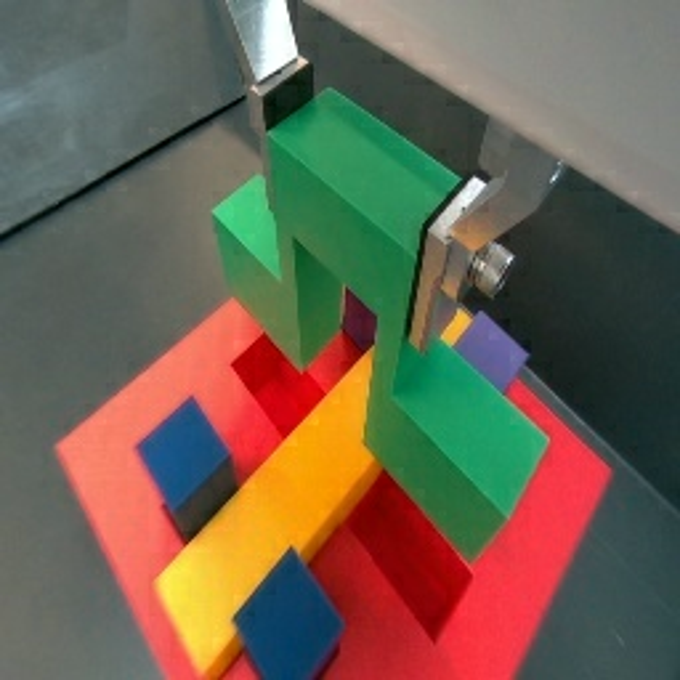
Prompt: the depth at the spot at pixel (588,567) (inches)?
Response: 10.7 in.

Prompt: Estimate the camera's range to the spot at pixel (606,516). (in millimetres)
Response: 288 mm.

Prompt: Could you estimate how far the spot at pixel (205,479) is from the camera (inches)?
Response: 6.9 in.

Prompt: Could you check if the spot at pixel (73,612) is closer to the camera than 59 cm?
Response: Yep.

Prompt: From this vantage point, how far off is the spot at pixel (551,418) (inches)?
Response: 10.1 in.

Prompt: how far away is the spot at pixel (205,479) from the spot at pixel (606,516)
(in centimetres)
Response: 27.5 cm.

